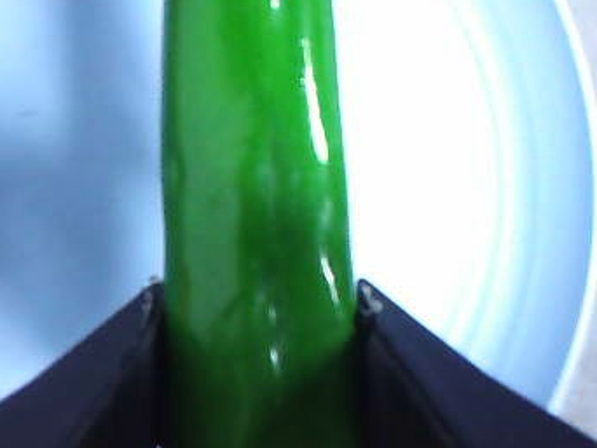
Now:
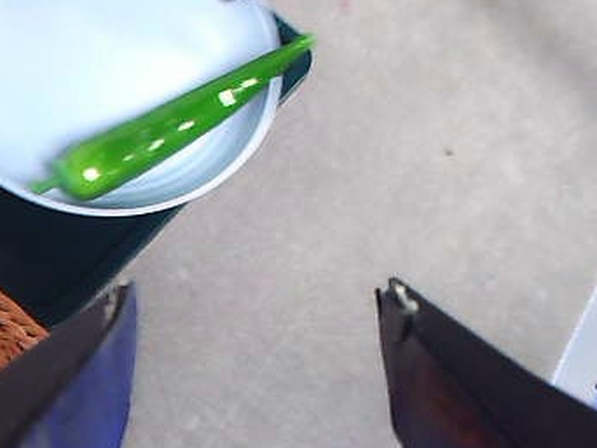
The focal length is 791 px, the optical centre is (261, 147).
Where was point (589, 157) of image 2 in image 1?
out of view
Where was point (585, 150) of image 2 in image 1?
out of view
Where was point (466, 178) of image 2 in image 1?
out of view
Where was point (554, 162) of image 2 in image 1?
out of view
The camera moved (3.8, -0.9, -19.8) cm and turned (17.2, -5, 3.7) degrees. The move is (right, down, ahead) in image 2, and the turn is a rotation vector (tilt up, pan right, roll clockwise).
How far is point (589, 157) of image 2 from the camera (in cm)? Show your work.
In image 1: out of view, so can't triangulate
Depth by eye ≈ 56.4 cm
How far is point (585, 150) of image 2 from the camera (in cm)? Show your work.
In image 1: out of view, so can't triangulate
Depth by eye ≈ 56.7 cm
